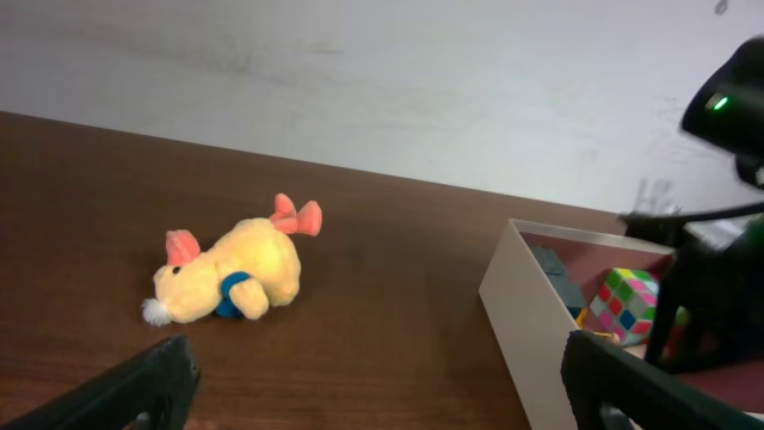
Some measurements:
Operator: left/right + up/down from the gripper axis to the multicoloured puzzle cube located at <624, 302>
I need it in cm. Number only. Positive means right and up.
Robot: 23.8, -17.1
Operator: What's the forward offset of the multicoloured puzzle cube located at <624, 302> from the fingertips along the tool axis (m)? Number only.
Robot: 0.232
